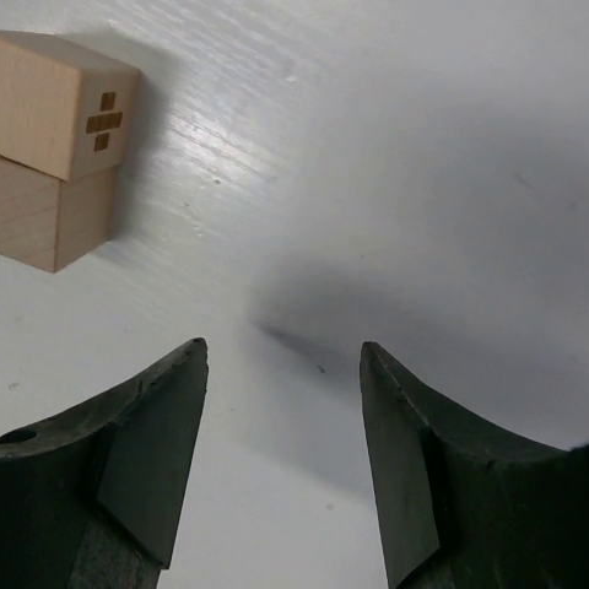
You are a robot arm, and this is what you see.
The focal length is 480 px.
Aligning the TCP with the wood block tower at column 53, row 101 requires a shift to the left.
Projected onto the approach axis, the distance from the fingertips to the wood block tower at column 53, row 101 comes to 3.3 cm.
